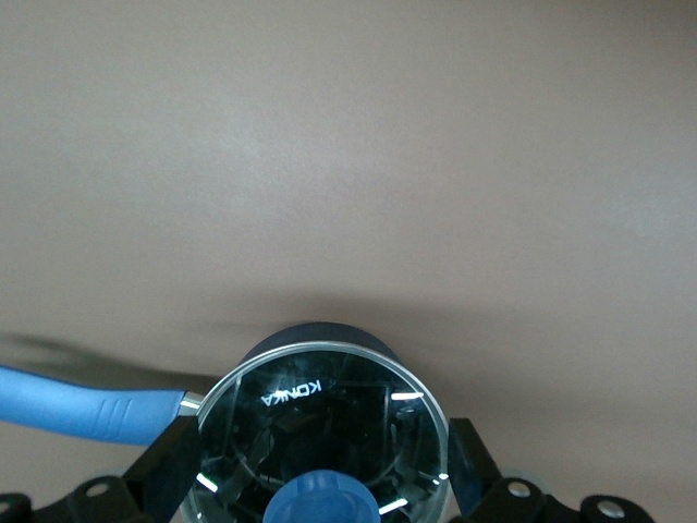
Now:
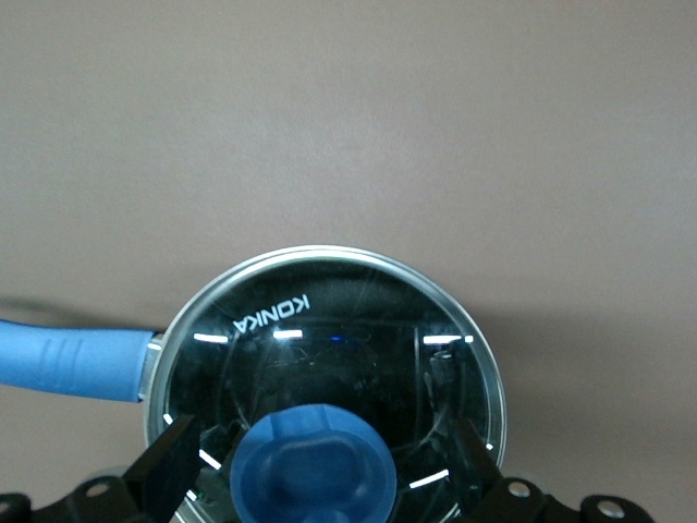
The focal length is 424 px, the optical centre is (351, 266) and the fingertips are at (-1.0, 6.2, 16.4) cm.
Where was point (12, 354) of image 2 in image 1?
[75, 412]
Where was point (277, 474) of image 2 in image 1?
[293, 517]
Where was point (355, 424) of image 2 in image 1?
[354, 485]
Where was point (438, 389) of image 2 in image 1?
[400, 437]
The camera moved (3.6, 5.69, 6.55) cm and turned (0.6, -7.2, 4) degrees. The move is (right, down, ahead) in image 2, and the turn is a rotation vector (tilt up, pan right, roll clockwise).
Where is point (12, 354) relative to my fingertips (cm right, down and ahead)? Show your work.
Match in image 1: (75, 412)
Lens distortion: small
With the camera's turn undone = (75, 412) rotated by (-0.6, 7.2, -4) degrees = (155, 423)
Parallax in x = 155 - 12 = 143 px
Pixels from centre = 155 - 351 = -196 px
Depth = (focal length × move right - pixels from centre × move ahead) / parallax = (424 × 3.6 - (-196) × 6.55) / 143 = (1526.4 - (-1283.8)) / 143 = 2810.2 / 143 = 19.7 cm
Right of the camera ≈ -16.0 cm
Down from the camera ≈ 4.2 cm
Offset = (right, down, depth) - fingertips = (-16.0, 4.2, 19.7) - (-1.0, 6.2, 16.4) = (-15.0, -2.0, 3.3) cm
Would the fingertips close on that exact spot? no
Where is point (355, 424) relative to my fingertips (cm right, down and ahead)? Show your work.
Match in image 1: (354, 485)
Lens distortion: small
With the camera's turn undone = (354, 485) rotated by (-0.6, 7.2, -4) degrees = (424, 491)
Parallax in x = 424 - 355 = 69 px
Pixels from centre = 424 - 351 = 73 px
Depth = (focal length × move right - pixels from centre × move ahead) / parallax = (424 × 3.6 - 73 × 6.55) / 69 = (1526.4 - 478.15) / 69 = 1048.25 / 69 = 15.2 cm
Right of the camera = (x - centre x) × depth / focal length = (355 - 351) × 15.2 / 424 = 0.1 cm
Down from the camera = (y - centre y) × depth / focal length = (424 - 266) × 15.2 / 424 = 5.7 cm
Offset = (right, down, depth) - fingertips = (0.1, 5.7, 15.2) - (-1.0, 6.2, 16.4) = (1.1, -0.5, -1.2) cm
Would the fingertips close on that exact spot? yes
